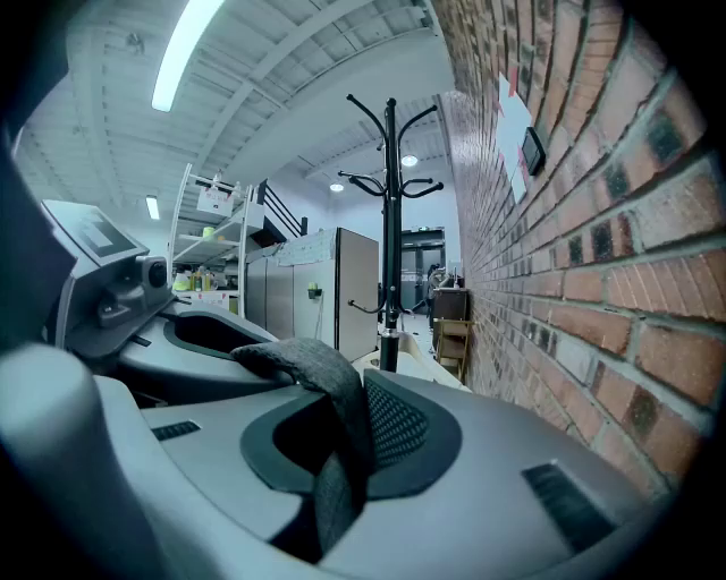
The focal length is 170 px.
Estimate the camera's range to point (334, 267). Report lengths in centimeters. From the lens, point (334, 267) is about 191.1 cm away.
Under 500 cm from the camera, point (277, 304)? yes
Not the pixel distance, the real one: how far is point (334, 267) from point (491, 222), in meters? The 3D distance between point (334, 267) and point (491, 222) comes to 1.540 m.
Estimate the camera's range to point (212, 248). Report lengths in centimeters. Point (212, 248) lies at roughly 129.2 cm from the camera.
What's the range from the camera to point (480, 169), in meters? Point (480, 169) has a depth from the camera of 0.802 m.
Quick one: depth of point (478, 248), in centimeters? The distance from the camera to point (478, 248) is 131.5 cm.
